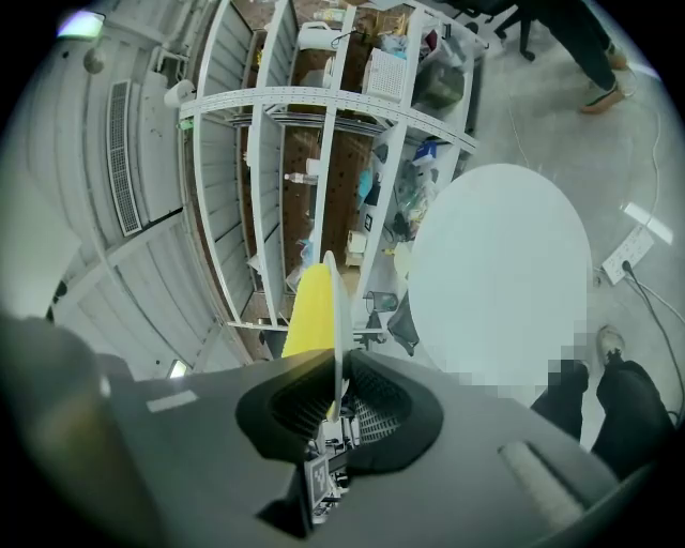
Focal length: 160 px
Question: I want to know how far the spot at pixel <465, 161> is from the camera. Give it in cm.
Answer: 89.4 centimetres

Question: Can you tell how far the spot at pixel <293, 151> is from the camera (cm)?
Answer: 125.0 centimetres

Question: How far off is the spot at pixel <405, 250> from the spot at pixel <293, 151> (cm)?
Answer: 130.6 centimetres

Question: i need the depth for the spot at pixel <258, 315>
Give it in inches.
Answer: 95.1 inches

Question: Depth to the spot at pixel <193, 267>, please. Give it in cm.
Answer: 177.9 centimetres

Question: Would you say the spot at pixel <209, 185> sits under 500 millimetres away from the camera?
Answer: no

